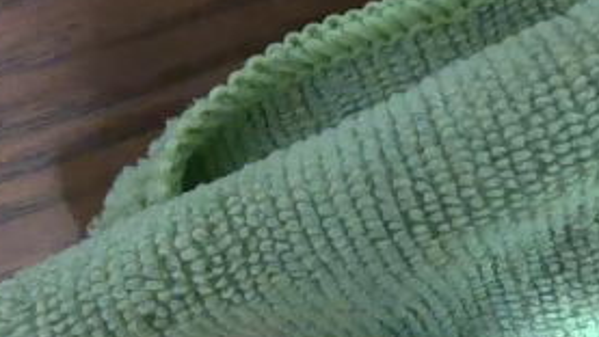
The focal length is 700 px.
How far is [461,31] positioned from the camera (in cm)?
7.8

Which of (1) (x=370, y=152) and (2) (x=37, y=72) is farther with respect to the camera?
(2) (x=37, y=72)

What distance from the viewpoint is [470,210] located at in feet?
0.228

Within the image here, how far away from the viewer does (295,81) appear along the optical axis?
0.273ft

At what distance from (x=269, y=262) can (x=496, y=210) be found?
2.4 centimetres

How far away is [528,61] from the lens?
2.62 inches

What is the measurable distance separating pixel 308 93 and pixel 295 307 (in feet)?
0.080

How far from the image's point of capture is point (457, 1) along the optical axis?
0.254 ft

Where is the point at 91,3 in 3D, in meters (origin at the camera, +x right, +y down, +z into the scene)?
(-0.024, -0.020, 0.087)

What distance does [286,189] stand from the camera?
7.3 centimetres

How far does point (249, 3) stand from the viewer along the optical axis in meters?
0.085

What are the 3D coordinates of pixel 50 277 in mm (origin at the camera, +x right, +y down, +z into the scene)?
(-25, 11, 80)

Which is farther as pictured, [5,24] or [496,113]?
[5,24]

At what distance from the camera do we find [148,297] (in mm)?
75

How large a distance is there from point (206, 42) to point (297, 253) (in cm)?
3.0

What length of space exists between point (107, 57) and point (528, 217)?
0.175 ft

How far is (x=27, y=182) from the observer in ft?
0.314

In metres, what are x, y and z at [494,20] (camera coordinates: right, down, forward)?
(0.022, -0.017, 0.077)

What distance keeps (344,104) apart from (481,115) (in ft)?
0.064
